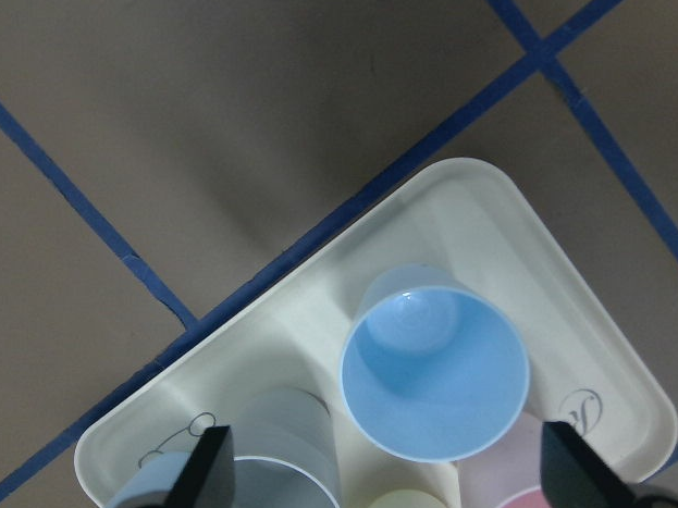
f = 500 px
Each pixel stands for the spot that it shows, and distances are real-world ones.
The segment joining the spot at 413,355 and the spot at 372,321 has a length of 27mm.
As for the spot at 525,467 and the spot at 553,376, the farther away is the spot at 553,376.
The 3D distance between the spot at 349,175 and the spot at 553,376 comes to 160mm.
